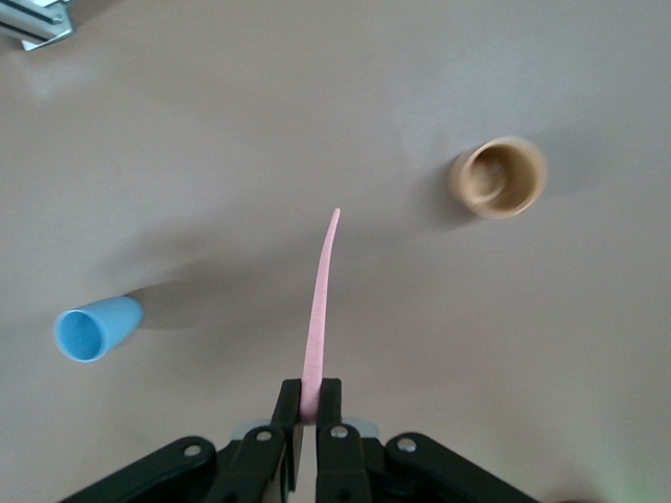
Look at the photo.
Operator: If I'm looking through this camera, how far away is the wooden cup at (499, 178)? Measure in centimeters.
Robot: About 51.7 centimeters from the camera.
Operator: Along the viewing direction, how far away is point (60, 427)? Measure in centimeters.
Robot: It's roughly 74.6 centimeters from the lens.
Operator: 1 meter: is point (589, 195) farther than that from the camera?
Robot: No
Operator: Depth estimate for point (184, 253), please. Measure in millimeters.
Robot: That's 630 millimeters.
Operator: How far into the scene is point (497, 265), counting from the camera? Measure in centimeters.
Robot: It's about 56.3 centimeters away.
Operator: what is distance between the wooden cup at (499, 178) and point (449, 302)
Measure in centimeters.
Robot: Somewhere around 18.5 centimeters.
